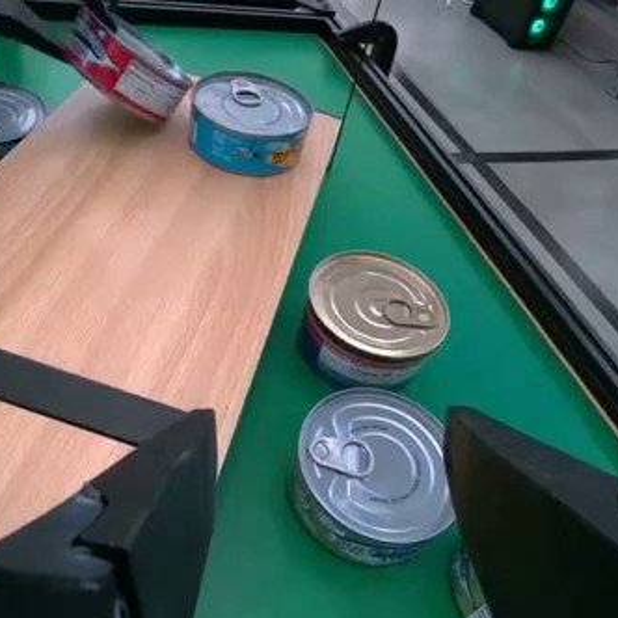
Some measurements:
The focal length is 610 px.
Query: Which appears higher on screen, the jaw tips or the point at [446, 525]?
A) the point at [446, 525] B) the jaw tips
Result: B
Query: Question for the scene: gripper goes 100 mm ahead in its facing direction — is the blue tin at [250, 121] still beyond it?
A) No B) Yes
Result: B
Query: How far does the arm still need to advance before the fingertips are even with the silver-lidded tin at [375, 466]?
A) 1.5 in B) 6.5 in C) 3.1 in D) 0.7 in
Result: B
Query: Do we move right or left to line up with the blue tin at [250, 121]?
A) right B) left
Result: B
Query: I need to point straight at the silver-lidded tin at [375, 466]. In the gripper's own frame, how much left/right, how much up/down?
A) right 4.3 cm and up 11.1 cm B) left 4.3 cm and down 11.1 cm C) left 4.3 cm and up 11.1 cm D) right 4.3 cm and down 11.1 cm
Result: D
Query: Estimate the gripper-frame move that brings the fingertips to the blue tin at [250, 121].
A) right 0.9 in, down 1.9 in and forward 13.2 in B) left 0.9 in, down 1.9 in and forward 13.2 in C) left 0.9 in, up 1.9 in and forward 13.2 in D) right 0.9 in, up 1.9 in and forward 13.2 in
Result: C
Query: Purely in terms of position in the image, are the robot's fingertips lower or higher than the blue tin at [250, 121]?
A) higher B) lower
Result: B
